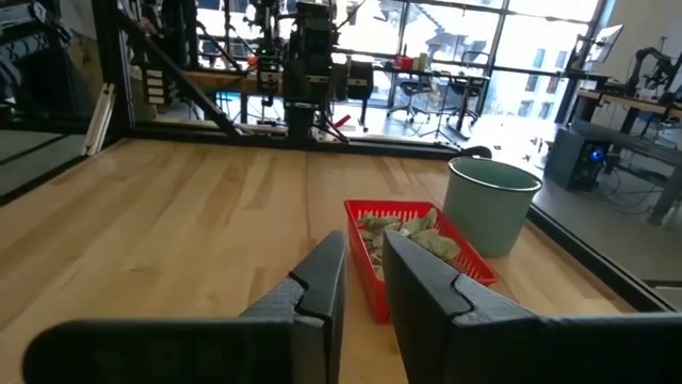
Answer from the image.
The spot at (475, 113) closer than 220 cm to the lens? No
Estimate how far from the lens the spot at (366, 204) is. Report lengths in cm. 41.2 cm
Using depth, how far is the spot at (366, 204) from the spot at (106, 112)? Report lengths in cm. 54.1 cm
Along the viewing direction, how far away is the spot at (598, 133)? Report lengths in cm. 299.7 cm
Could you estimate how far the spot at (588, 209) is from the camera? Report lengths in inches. 110.9 in
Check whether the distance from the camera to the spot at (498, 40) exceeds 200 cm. Yes
